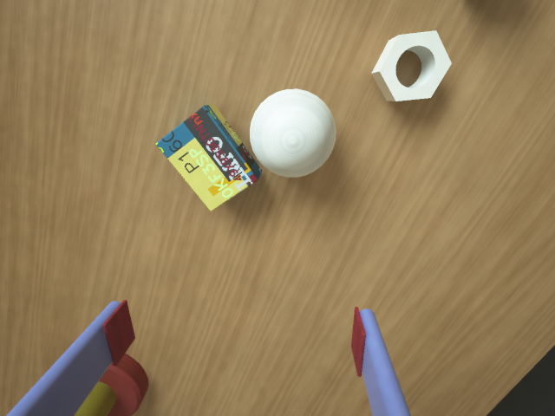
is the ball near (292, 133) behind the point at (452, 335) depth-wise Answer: No
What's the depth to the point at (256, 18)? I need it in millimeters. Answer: Roughly 197 mm
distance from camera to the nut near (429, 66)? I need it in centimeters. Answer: Roughly 19.2 cm
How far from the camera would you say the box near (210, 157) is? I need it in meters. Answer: Roughly 0.201 m
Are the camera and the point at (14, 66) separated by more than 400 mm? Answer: No
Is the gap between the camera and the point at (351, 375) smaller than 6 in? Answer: No
